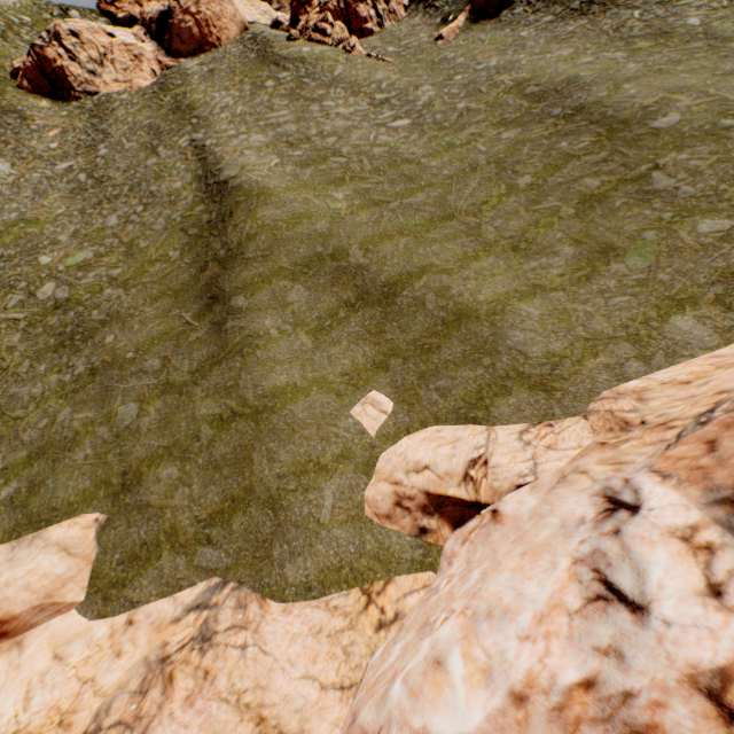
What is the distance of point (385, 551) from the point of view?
1001cm

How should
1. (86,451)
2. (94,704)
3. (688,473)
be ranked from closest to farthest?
1. (688,473)
2. (94,704)
3. (86,451)

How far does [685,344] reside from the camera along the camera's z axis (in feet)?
35.8

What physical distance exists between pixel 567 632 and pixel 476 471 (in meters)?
5.14

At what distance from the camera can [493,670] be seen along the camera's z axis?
497 cm

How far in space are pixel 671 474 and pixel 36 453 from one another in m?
21.8

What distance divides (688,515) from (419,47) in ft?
137

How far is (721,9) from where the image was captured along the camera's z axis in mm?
21266

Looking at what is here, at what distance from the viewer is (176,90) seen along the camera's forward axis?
1336 inches

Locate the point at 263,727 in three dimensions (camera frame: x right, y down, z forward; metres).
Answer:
(-1.95, 6.77, 6.89)

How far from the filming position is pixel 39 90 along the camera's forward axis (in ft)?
127

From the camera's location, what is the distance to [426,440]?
11367mm

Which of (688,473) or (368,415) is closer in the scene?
(688,473)

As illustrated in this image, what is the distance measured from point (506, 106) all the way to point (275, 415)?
23.5 meters

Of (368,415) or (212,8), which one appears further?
(212,8)

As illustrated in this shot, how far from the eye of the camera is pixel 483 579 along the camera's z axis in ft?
22.9

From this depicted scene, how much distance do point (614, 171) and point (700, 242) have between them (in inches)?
216

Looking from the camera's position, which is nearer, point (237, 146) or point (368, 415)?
point (368, 415)

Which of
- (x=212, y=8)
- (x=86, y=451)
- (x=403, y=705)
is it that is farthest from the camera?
(x=212, y=8)

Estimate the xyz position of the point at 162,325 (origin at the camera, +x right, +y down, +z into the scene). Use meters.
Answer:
(-10.00, -2.04, 17.92)

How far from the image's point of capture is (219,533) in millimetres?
11289

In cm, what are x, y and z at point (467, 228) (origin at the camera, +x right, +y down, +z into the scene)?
(463, -637, 1692)

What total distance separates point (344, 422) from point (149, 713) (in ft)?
26.8
